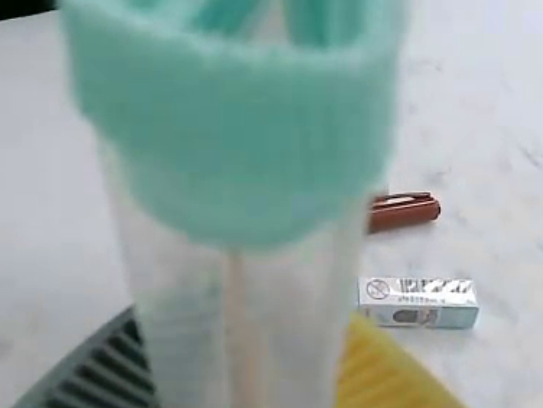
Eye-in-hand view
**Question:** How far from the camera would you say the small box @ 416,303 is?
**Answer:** 28.8 centimeters

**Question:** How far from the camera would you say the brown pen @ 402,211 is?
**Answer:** 33.2 centimeters

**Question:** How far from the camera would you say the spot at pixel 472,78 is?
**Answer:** 41.7 centimeters

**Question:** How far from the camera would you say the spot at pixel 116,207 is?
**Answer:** 34.7 centimeters

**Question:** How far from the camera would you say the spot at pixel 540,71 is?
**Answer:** 42.0 centimeters

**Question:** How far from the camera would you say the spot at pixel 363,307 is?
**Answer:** 28.9 centimeters

